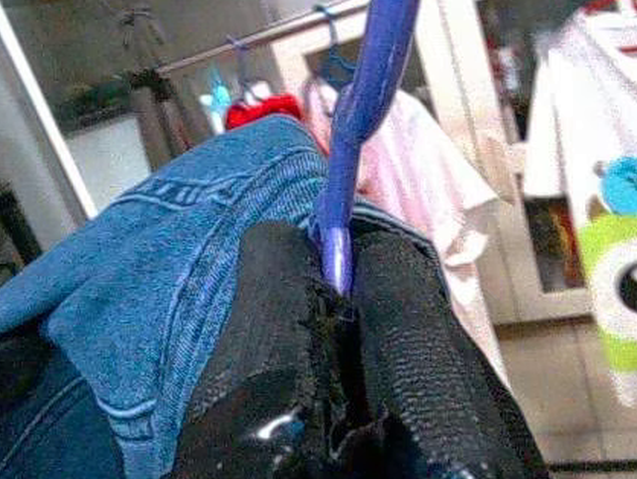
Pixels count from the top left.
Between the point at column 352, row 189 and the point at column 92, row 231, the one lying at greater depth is the point at column 92, row 231.
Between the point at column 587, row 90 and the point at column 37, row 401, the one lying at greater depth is the point at column 587, row 90.
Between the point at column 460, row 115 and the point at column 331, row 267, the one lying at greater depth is the point at column 460, row 115.
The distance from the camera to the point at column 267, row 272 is 7.7 cm.
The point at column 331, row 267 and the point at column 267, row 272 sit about 1.1 cm from each other.
